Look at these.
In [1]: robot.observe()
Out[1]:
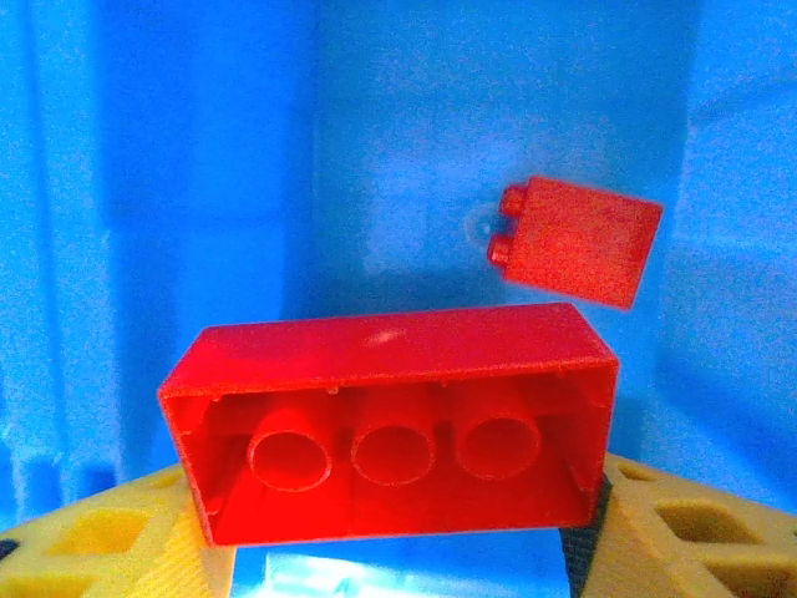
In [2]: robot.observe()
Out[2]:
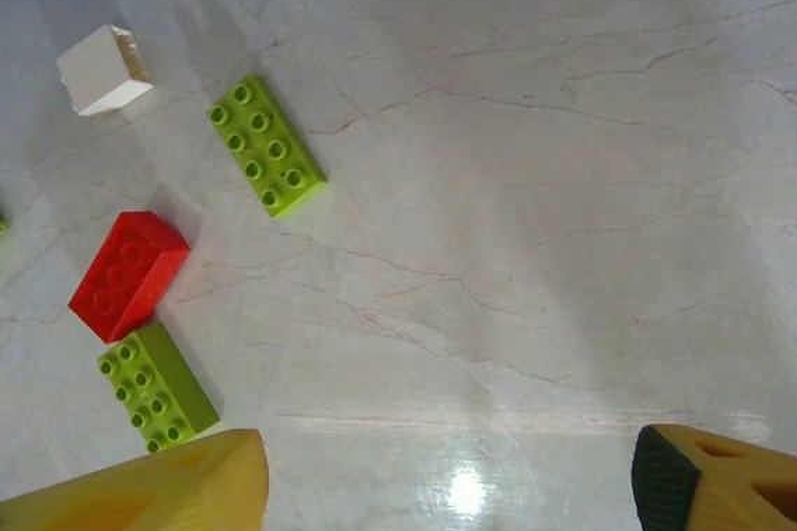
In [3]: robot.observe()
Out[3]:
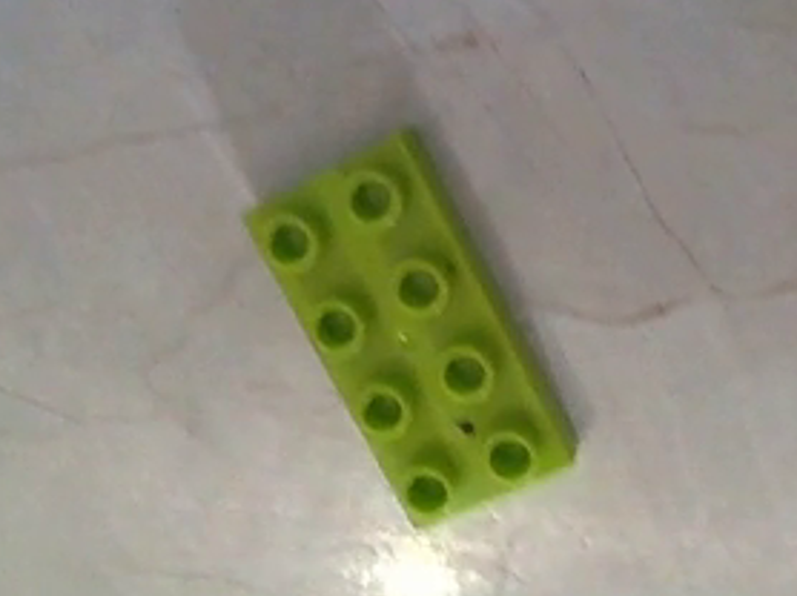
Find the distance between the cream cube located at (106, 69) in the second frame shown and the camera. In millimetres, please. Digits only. 274
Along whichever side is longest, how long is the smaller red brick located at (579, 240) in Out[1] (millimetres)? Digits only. 49
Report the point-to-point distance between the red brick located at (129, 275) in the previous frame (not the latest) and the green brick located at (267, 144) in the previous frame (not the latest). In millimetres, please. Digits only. 99
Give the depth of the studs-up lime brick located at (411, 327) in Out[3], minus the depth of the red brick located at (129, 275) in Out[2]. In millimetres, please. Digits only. -88
